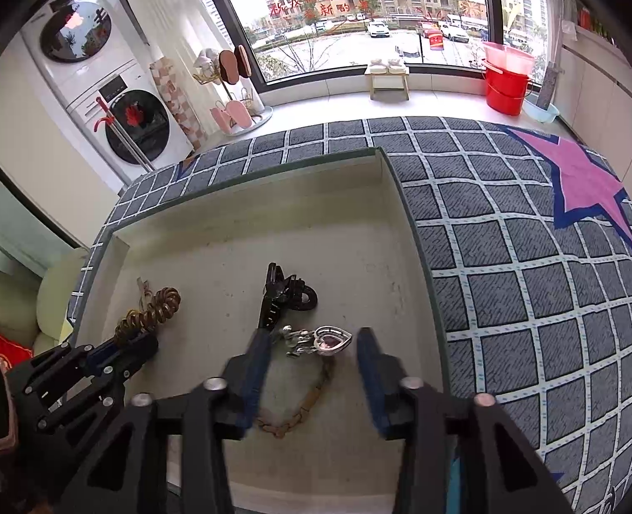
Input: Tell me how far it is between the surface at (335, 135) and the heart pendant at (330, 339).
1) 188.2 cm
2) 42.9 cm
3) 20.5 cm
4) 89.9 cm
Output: 3
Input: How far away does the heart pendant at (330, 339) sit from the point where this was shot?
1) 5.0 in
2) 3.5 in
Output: 1
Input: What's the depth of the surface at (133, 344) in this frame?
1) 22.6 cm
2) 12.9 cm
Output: 2
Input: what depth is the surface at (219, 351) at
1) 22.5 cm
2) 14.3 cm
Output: 2
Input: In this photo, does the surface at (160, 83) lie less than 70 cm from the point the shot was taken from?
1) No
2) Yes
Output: 1
